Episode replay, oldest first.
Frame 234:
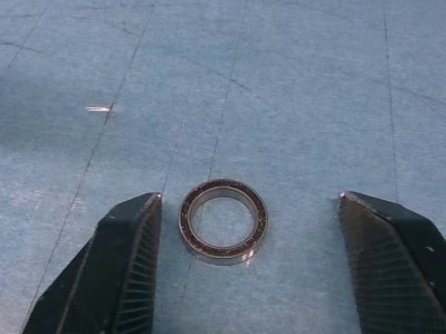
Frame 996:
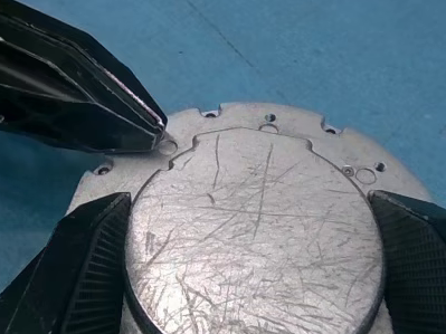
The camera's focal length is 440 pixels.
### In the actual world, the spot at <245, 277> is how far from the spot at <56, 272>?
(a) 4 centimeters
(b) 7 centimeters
a

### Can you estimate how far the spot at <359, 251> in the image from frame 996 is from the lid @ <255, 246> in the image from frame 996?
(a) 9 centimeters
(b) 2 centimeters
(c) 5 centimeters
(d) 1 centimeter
b

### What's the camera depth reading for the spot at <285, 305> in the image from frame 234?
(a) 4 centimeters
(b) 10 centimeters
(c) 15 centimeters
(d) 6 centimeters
b

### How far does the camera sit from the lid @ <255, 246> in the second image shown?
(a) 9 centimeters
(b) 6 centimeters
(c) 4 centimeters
a

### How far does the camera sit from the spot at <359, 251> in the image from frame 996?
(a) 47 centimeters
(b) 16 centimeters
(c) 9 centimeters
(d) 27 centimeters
c

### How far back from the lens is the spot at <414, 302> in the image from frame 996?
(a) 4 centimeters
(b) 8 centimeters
b

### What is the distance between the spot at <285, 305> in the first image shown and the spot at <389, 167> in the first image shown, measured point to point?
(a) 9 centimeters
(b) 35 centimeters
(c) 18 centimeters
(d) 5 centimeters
d

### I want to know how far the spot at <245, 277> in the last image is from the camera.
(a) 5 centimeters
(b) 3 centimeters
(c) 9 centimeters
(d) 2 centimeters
c

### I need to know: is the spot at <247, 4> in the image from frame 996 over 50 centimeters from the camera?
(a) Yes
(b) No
b

